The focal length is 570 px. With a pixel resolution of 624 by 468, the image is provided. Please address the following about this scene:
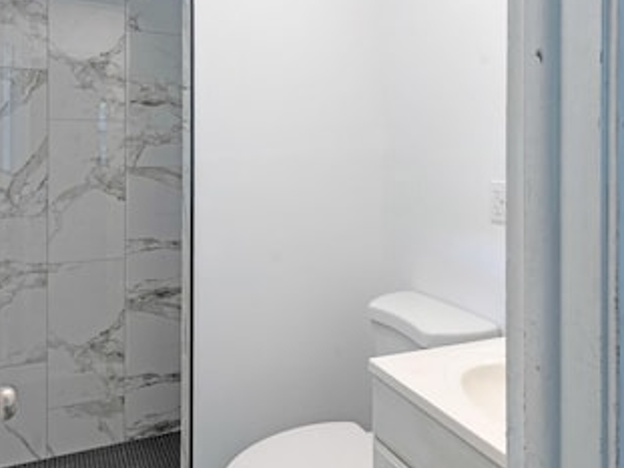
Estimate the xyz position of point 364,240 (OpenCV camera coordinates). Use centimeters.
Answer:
(20, 1, 214)

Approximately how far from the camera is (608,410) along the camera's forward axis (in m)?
0.50

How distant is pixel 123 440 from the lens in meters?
2.62

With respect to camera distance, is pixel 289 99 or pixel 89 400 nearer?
pixel 289 99

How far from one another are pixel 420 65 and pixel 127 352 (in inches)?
68.8

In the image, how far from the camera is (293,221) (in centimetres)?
201

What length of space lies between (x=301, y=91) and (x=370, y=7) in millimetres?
433

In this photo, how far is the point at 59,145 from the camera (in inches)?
93.6

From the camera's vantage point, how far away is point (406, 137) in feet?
6.46

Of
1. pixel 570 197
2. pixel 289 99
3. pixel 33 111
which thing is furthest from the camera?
pixel 33 111

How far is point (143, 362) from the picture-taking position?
8.60 feet

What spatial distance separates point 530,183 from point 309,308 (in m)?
1.58

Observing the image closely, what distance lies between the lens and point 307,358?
2086 millimetres

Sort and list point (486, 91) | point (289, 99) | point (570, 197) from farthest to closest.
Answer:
1. point (289, 99)
2. point (486, 91)
3. point (570, 197)

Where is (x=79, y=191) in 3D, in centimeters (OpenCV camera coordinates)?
(-98, -19, 244)

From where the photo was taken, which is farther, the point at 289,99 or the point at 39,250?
the point at 39,250

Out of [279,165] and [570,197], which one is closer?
[570,197]

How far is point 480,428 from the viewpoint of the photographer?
1.01 m

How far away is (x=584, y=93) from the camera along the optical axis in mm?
481

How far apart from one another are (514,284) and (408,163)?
140 centimetres

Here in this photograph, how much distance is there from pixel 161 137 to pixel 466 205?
1.45m

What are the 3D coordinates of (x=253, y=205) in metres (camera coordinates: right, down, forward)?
(-0.19, -0.10, 1.95)

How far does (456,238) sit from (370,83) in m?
0.70
